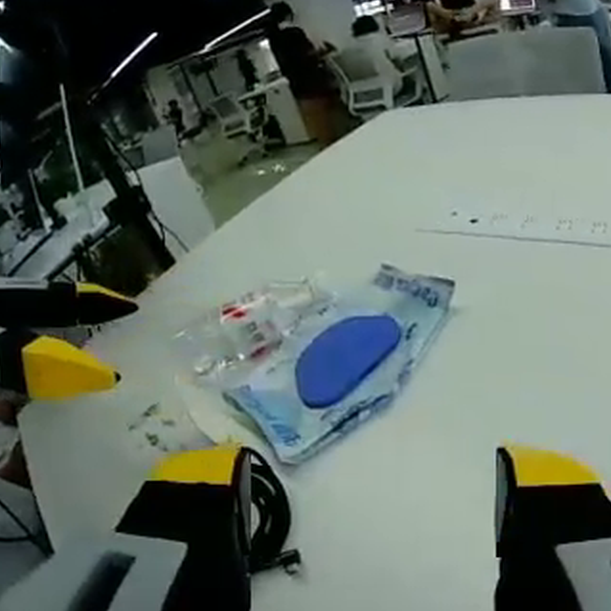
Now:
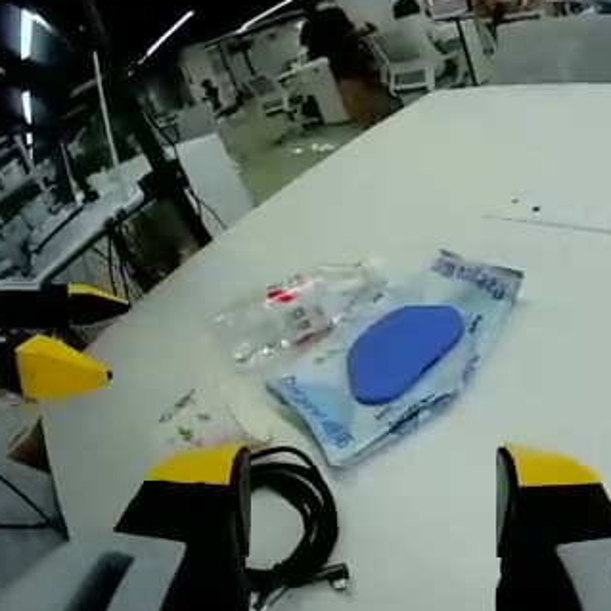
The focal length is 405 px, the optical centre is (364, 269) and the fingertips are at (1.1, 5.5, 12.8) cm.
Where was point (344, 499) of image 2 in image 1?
[294, 492]
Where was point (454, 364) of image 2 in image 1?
[391, 368]
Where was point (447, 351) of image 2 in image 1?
[385, 356]
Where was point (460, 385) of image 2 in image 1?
[396, 387]
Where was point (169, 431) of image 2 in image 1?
[138, 438]
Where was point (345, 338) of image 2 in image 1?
[294, 349]
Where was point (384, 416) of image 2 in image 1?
[327, 417]
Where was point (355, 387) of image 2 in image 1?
[302, 393]
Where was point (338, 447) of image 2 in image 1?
[287, 445]
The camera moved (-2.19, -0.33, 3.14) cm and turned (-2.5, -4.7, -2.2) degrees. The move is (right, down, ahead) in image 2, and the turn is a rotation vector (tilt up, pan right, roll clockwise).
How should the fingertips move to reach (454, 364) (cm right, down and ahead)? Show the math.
In image 1: (391, 368)
Lens distortion: too large to triangulate
Estimated depth ≈ 29.8 cm
Right of the camera ≈ 6.9 cm
Down from the camera ≈ 7.3 cm
From the fingertips = (right, down, depth) − fingertips = (6.9, 7.3, 29.8) − (1.1, 5.5, 12.8) = (5.8, 1.8, 17.0) cm
Between the fingers? no
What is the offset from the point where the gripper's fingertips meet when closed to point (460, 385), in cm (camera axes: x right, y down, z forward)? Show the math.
In image 1: (396, 387)
Lens distortion: too large to triangulate
Estimated depth ≈ 27.8 cm
Right of the camera ≈ 6.9 cm
Down from the camera ≈ 8.4 cm
From the fingertips = (right, down, depth) − fingertips = (6.9, 8.4, 27.8) − (1.1, 5.5, 12.8) = (5.8, 2.9, 15.0) cm
Between the fingers? no
